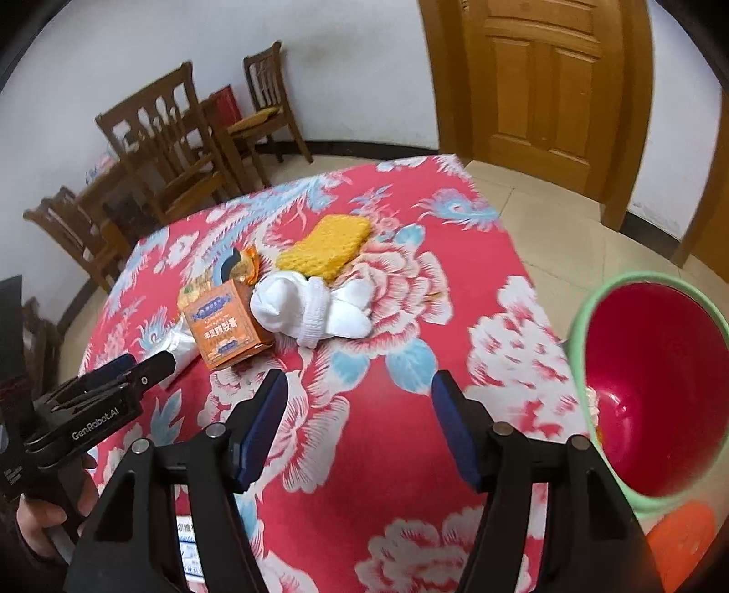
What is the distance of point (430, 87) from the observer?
3.292 feet

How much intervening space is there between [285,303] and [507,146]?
1519 mm

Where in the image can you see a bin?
(606,314)

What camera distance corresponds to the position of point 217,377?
19.9 cm

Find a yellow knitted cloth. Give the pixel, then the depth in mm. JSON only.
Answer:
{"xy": [326, 244], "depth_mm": 246}

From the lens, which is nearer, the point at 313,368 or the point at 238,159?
the point at 313,368

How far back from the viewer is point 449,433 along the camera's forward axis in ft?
0.296

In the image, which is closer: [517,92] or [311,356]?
[311,356]

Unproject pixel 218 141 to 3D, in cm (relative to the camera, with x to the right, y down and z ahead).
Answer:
(-67.8, -76.5, 104.3)

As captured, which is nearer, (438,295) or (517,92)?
(438,295)

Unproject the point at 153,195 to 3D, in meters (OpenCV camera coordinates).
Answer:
(-0.847, -0.437, 0.846)

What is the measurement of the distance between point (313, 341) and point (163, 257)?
0.331 metres

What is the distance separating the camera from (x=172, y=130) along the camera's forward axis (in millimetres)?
736

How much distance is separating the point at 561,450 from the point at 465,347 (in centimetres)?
11.5

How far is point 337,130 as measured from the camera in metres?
1.532

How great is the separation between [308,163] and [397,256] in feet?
5.892

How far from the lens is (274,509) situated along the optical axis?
0.433 ft

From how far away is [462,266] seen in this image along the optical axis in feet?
0.718

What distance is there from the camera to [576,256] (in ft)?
2.779
